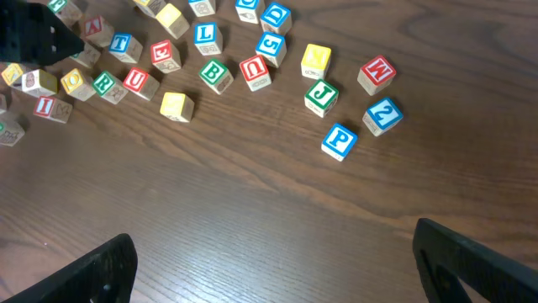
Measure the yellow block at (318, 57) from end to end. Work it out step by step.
Real span ≈ 3.1 cm
Edge pixels: (304, 54), (329, 60)
Span in pixels = sqrt((329 - 304)^2 + (60 - 54)^2) = 26 px
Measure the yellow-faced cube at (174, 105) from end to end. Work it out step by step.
Real span ≈ 3.9 cm
Edge pixels: (163, 103), (193, 110)
Span in pixels = sqrt((193 - 163)^2 + (110 - 103)^2) = 31 px
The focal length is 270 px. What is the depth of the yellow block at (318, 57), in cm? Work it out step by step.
Depth = focal length * real span / span in pixels = 270 * 3.1 / 26 = 32.2 cm
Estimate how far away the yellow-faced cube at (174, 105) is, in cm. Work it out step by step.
Depth = focal length * real span / span in pixels = 270 * 3.9 / 31 = 34.0 cm
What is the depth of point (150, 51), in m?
0.378
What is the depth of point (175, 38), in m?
0.410
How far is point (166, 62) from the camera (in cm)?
37.8
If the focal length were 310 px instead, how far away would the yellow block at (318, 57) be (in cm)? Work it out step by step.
Depth = focal length * real span / span in pixels = 310 * 3.1 / 26 = 37.0 cm
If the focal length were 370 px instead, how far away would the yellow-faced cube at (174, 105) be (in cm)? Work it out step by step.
Depth = focal length * real span / span in pixels = 370 * 3.9 / 31 = 46.5 cm
